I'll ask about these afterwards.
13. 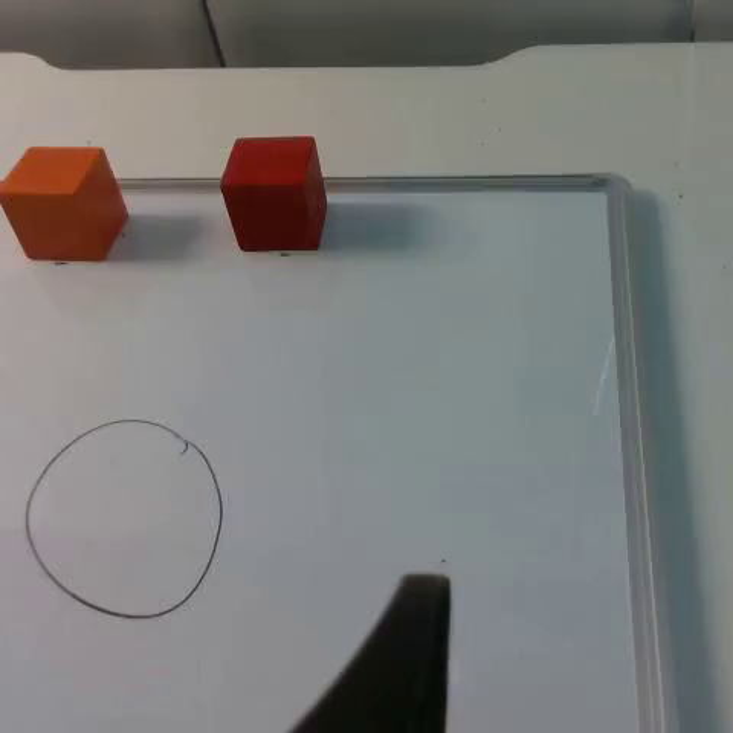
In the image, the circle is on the left.
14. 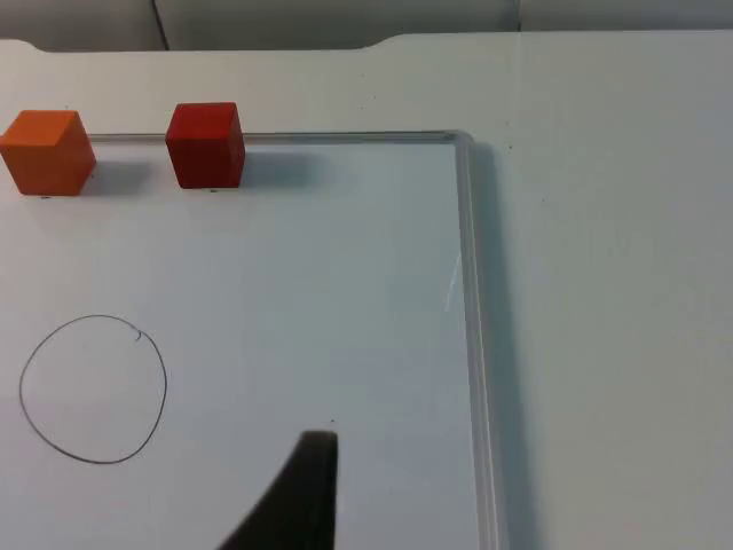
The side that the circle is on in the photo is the left.
